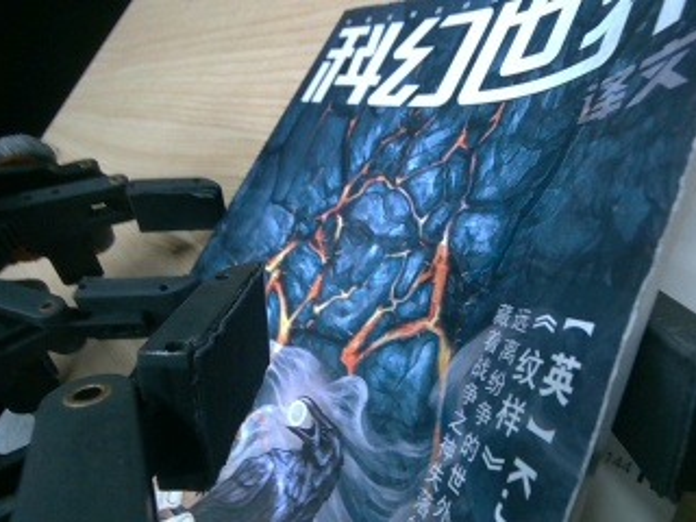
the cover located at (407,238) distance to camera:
0.141 meters.
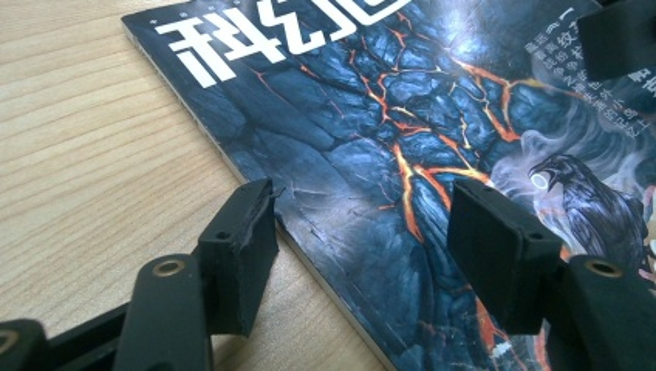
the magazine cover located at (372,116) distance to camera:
0.138 meters.
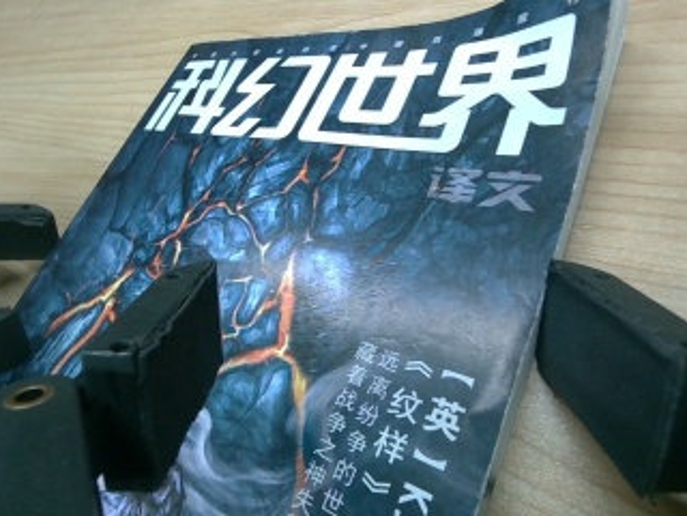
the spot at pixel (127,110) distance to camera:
0.237 meters.
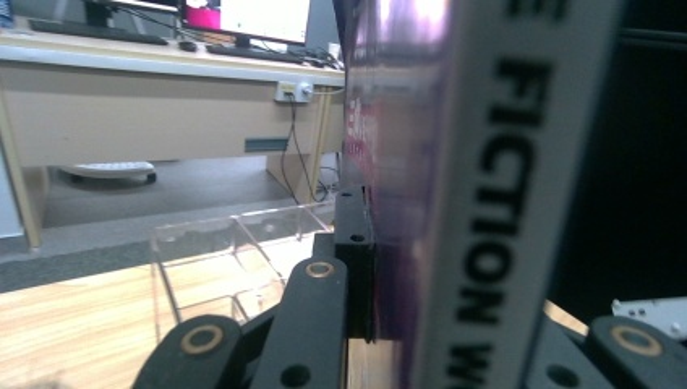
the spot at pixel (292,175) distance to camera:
1.947 meters.
